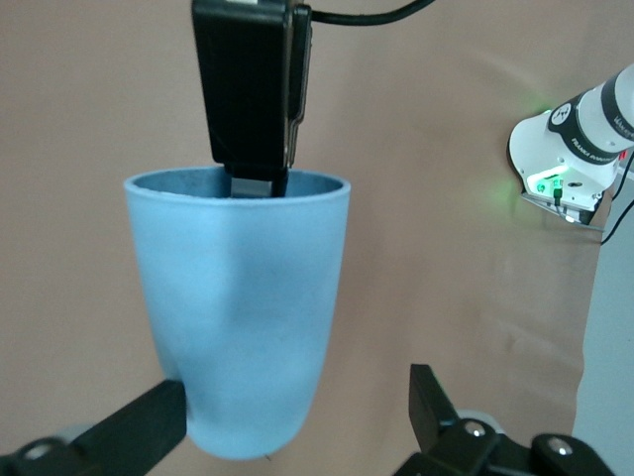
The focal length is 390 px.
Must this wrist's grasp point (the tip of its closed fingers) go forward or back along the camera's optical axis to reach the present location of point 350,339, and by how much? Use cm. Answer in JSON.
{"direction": "forward", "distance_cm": 44.8}

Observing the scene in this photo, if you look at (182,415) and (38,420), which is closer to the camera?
(182,415)

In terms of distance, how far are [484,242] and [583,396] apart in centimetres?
33.8

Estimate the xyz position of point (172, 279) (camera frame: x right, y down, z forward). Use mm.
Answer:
(-51, 13, 133)

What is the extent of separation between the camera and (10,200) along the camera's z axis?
52.8cm

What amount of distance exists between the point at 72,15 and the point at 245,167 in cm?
61.3

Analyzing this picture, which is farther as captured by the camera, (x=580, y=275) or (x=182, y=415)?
(x=580, y=275)

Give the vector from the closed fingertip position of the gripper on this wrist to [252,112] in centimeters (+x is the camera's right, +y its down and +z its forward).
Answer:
(-2.0, -11.9, 0.4)

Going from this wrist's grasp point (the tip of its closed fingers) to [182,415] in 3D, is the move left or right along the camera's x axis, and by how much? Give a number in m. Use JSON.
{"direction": "left", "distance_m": 0.043}

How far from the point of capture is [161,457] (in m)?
0.130

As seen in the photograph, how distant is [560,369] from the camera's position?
69.7cm

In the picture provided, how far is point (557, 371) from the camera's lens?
0.694 meters

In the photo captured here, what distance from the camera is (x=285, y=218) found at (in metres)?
0.129

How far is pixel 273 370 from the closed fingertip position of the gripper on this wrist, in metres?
0.018

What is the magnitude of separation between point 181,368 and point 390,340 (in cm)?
52.2

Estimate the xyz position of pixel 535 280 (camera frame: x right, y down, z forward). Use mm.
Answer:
(403, 71, 714)

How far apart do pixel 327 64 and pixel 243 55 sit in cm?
57.9

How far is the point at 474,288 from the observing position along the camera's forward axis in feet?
2.230

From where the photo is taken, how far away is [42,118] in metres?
0.553

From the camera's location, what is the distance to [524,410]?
66.7cm

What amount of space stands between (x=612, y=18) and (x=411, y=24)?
51.7 cm

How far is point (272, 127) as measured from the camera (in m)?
0.172

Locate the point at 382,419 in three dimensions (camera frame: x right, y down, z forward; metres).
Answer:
(0.099, 0.281, 0.604)

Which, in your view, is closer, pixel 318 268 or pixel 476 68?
pixel 318 268

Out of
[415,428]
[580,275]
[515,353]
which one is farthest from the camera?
[580,275]

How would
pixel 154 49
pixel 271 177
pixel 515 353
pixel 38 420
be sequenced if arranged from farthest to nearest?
pixel 515 353 > pixel 154 49 > pixel 38 420 > pixel 271 177

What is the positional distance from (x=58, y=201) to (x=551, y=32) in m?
0.996
